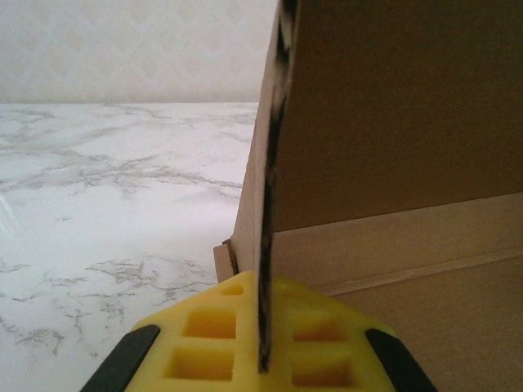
Teleop check — nudging the hand 3.7 centimetres forward, would it still be short of the box at <382, 200>? (Y/N)
Y

how much do we shift the wrist sideways to center the fingers on the box at <382, 200>
In centimetres, please. Round it. Write numbers in words.
right: six centimetres

